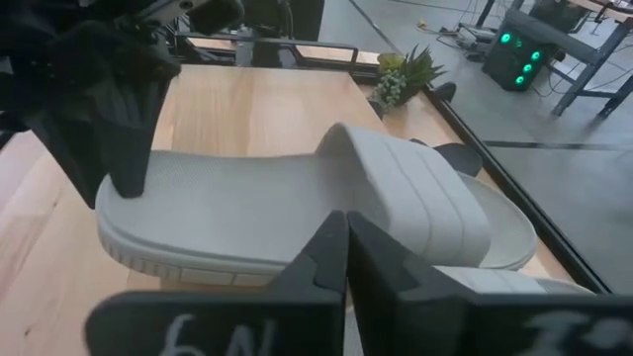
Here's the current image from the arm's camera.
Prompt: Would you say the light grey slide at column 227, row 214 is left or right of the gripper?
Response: left

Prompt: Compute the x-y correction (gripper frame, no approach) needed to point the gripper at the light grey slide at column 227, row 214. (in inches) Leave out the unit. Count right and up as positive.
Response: [-2.3, -1.0]

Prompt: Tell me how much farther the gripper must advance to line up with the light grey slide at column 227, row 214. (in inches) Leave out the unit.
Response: 2.3

